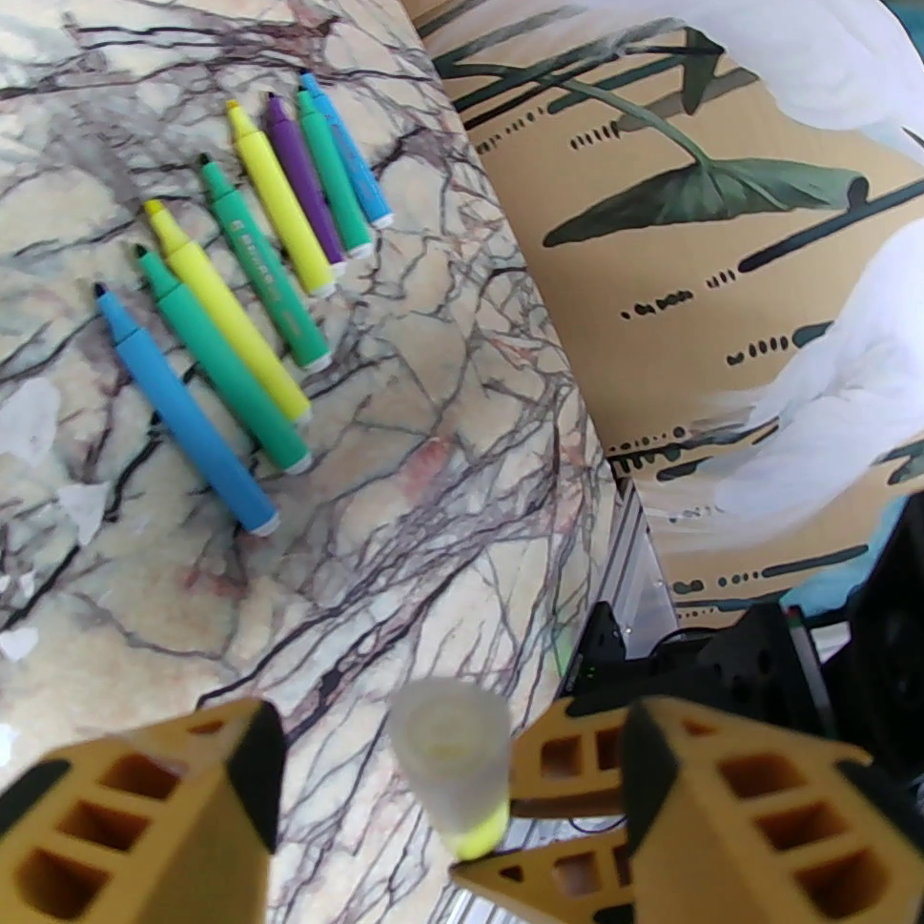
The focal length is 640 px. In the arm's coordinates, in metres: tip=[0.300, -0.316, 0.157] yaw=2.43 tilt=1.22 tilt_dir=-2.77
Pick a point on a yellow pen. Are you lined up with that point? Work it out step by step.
Yellow pen: pixel (187, 257)
Spot straight below the gripper: (69, 687)
Gap right in the image: about 0.005 m
Gap up in the image: about 0.176 m
Image right, in the arm's axes = (cos(yaw), sin(yaw)) = (cos(2.43), sin(2.43)) = (-0.757, 0.653)
Image up, in the arm's axes = (-sin(yaw), cos(yaw)) = (-0.653, -0.757)
Move = gap right * image right + gap up * image up = 0.005 * (-0.757, 0.653) + 0.176 * (-0.653, -0.757) = (-0.119, -0.130) m
Target = tip + move = (0.300, -0.316) + (-0.119, -0.130) = (0.181, -0.446) m
Distance to move = sqrt((-0.119)^2 + (-0.130)^2) = 0.176 m
Lined up (within 0.02 m)? 0.176 >= 0.02, so no
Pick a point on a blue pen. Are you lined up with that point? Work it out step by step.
Blue pen: pixel (135, 345)
Spot straight below the gripper: (69, 687)
Gap right in the image: about -0.004 m
Gap up in the image: about 0.126 m
Image right, in the arm's axes = (cos(yaw), sin(yaw)) = (cos(2.43), sin(2.43)) = (-0.757, 0.653)
Image up, in the arm's axes = (-sin(yaw), cos(yaw)) = (-0.653, -0.757)
Move = gap right * image right + gap up * image up = -0.004 * (-0.757, 0.653) + 0.126 * (-0.653, -0.757) = (-0.079, -0.098) m
Target = tip + move = (0.300, -0.316) + (-0.079, -0.098) = (0.221, -0.414) m
Distance to move = sqrt((-0.079)^2 + (-0.098)^2) = 0.126 m
Lined up (within 0.02 m)? 0.126 >= 0.02, so no
